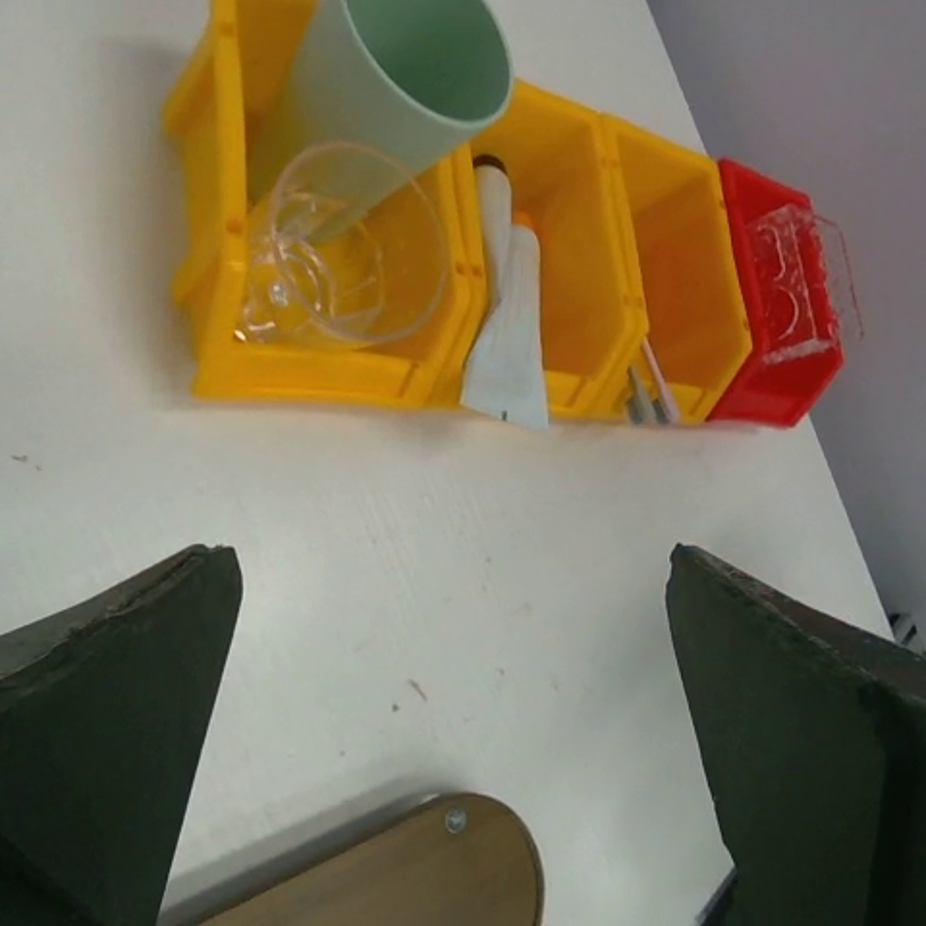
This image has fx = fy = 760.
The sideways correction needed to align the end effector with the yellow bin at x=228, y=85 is 9 cm to the left.
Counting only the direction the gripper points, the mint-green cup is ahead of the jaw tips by 21 cm.
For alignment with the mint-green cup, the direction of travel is left.
